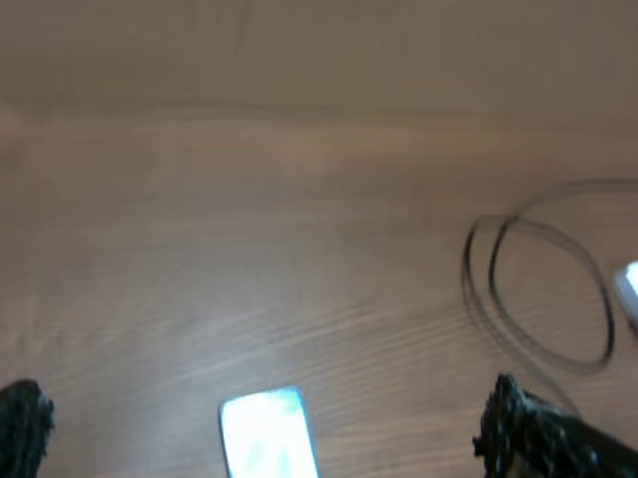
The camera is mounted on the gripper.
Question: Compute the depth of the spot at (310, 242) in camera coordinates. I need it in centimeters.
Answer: 50.3 centimeters

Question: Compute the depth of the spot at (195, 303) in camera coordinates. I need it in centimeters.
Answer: 42.8 centimeters

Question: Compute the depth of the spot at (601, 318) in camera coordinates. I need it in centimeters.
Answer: 59.7 centimeters

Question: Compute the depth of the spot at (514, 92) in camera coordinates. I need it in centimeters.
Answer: 66.5 centimeters

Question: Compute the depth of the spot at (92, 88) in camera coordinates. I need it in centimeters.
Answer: 46.7 centimeters

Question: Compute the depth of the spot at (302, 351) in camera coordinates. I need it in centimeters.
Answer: 44.3 centimeters

